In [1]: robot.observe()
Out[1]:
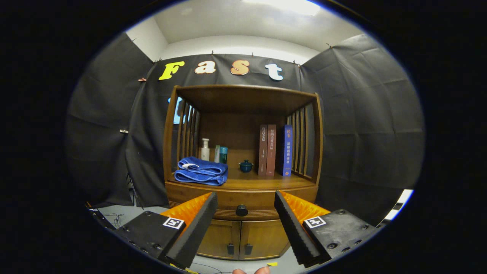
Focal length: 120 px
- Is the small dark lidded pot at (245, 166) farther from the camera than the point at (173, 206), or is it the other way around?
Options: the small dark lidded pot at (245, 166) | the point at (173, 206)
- the small dark lidded pot at (245, 166)
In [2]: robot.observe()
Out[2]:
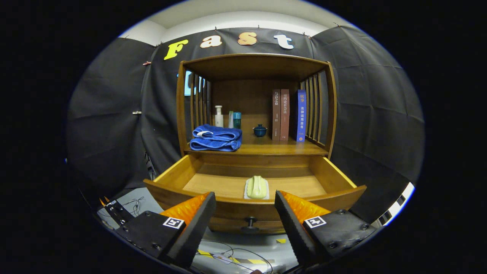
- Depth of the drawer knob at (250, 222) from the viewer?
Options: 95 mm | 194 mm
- 194 mm
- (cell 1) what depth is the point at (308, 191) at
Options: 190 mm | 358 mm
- 358 mm
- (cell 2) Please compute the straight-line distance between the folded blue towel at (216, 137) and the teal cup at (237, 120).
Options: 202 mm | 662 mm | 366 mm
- 202 mm
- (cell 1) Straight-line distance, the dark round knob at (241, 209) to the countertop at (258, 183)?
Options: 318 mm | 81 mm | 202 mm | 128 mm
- 128 mm
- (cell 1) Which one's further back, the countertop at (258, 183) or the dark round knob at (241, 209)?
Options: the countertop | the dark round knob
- the countertop
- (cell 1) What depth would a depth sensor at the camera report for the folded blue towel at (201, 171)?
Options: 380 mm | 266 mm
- 380 mm
